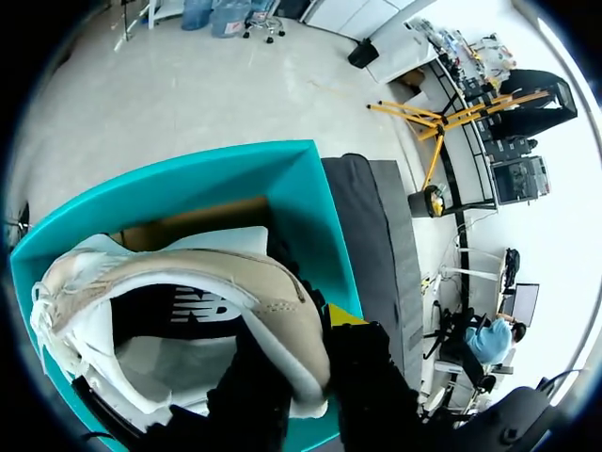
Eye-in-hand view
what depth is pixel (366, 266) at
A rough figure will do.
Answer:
about 339 mm
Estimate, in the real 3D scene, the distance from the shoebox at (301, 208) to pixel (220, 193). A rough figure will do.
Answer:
about 87 mm
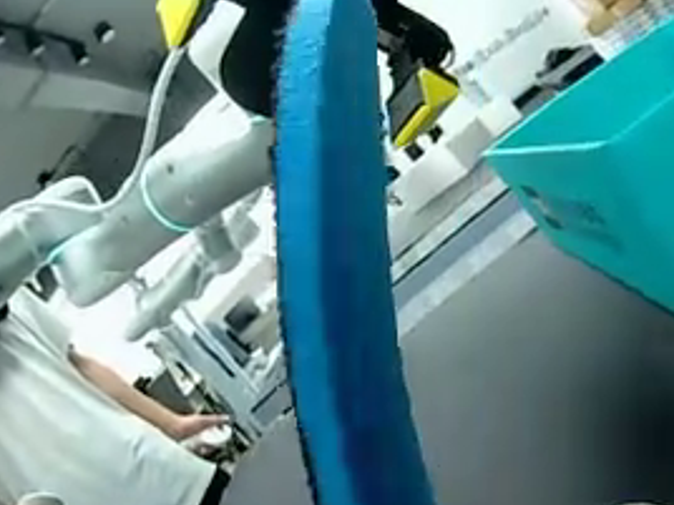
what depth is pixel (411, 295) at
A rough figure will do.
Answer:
about 1183 mm
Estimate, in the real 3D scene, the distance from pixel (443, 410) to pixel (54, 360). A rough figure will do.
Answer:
about 820 mm
